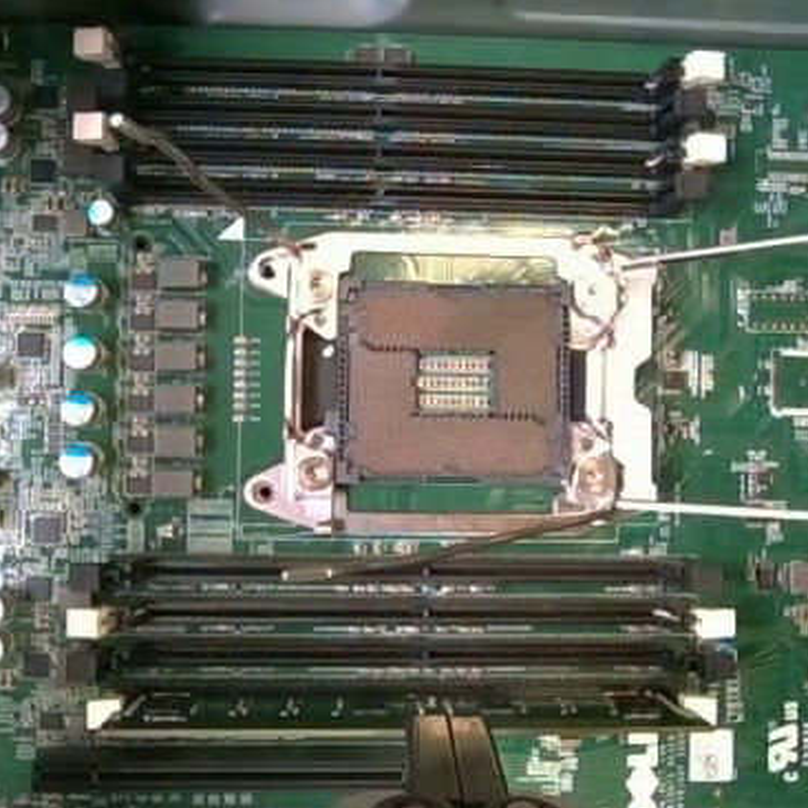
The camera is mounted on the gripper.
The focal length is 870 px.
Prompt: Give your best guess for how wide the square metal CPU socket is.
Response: 5.8 centimeters

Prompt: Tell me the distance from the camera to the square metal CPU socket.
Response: 22.3 centimeters

